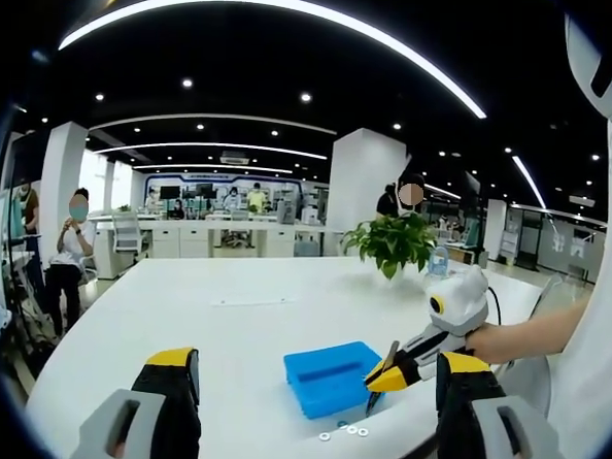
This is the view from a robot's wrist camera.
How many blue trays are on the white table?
There is one blue tray on the table.
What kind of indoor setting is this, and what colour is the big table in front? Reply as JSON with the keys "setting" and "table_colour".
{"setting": "office", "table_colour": "white"}
Roughly how far is the potted plant @ (x=396, y=243) from the container @ (x=334, y=376) in the actual scene, in centimeters? Leave out the unit.
55.2
How much distance separates the camera from the spot at pixel (x=493, y=215), in centimeters? Leave out the unit.
464.3
What is the depth separation between the container @ (x=334, y=376) and the potted plant @ (x=396, y=243), the farther of the two, in centimeters? Leave out the unit.
41.7
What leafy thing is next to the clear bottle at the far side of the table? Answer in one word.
Plant
